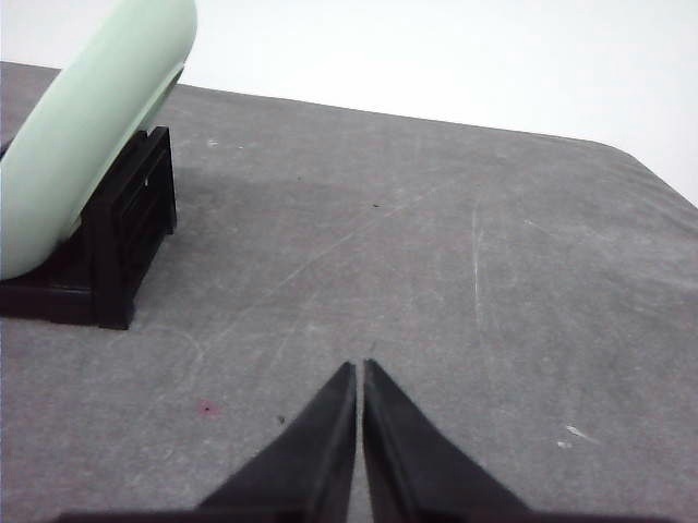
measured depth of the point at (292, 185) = 0.46 metres.
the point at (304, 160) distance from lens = 0.51 metres.
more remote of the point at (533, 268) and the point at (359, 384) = The point at (533, 268).
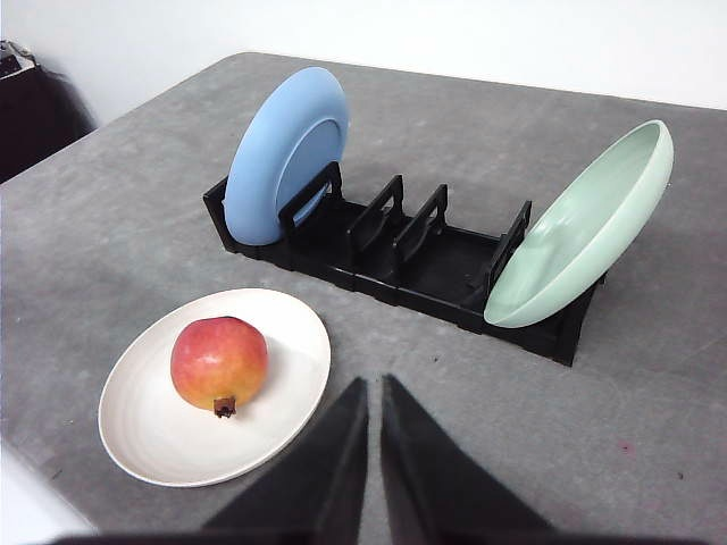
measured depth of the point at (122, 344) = 0.52 metres.
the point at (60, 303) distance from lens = 0.58 metres.
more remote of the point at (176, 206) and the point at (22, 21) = The point at (22, 21).
